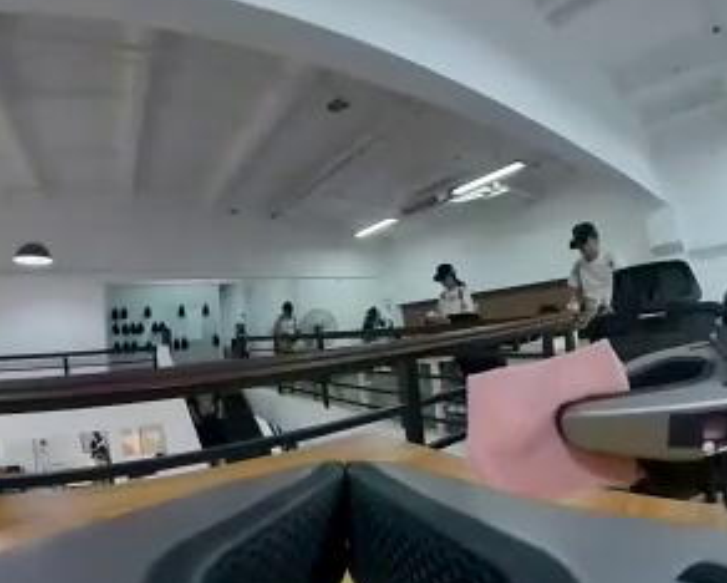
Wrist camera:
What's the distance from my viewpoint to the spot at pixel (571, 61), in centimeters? Approximately 272.2 cm.
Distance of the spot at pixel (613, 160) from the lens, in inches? 110.2 in or so.
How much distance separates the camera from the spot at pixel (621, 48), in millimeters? 2822 mm from the camera.
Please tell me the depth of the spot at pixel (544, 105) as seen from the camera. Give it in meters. Maybe 2.127 m.
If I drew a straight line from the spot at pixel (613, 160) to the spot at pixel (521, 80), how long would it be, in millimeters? roughly 1414 mm
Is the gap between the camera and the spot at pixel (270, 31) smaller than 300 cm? yep
